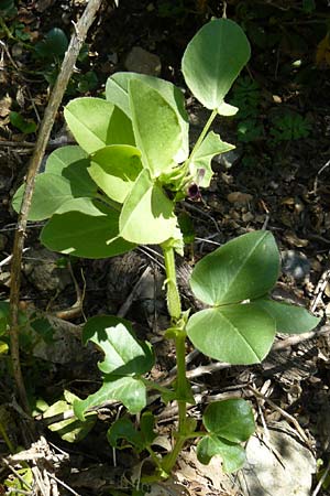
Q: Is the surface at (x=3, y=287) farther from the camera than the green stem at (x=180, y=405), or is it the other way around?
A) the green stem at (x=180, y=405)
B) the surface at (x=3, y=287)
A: B)
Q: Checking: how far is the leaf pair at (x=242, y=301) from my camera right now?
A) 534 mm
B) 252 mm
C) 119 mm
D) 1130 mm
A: A)
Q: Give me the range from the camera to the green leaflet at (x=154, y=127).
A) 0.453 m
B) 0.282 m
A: A)
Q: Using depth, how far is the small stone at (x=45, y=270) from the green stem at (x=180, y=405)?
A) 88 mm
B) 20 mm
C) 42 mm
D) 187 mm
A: D)
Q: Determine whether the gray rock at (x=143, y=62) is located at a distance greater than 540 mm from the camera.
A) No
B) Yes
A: B)
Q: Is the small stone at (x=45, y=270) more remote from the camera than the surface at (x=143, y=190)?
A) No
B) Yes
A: B)
